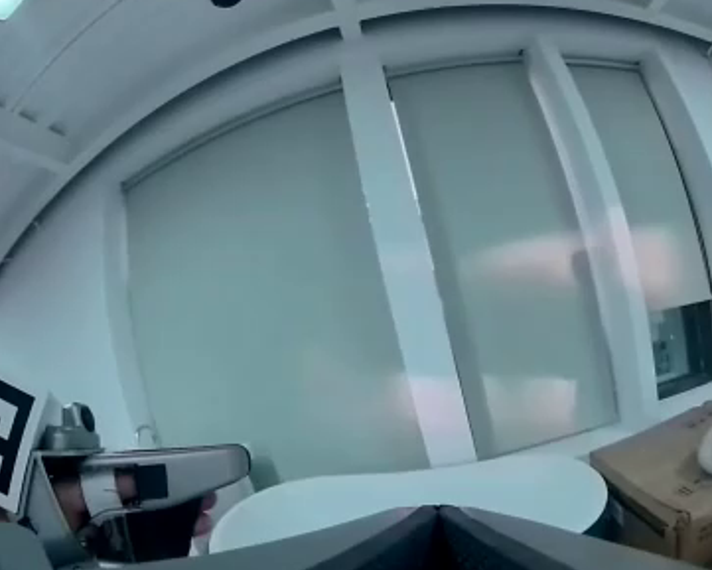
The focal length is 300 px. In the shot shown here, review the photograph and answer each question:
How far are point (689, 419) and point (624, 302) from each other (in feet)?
1.988

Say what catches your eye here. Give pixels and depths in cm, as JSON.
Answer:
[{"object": "tub", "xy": [401, 496], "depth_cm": 102.0}]

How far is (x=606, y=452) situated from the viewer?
27.03 inches

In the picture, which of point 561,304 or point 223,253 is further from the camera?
point 223,253

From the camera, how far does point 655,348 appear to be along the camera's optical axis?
114.5 centimetres

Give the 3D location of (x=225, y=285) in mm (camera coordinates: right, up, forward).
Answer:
(-687, 16, 1615)

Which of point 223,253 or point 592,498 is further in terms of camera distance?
point 223,253

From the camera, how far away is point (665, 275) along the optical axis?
111.4cm

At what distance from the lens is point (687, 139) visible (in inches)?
43.44

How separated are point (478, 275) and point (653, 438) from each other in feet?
3.434

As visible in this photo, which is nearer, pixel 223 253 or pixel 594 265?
pixel 594 265

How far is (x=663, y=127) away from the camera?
4.125ft

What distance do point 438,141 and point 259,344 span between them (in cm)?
137.9

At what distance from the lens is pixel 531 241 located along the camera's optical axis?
1.315 metres

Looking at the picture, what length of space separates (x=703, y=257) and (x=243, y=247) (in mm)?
2681

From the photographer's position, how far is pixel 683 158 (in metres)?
1.158

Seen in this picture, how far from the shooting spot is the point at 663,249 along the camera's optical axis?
1.142 meters

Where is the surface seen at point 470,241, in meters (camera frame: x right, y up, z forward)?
(0.537, 0.225, 1.380)
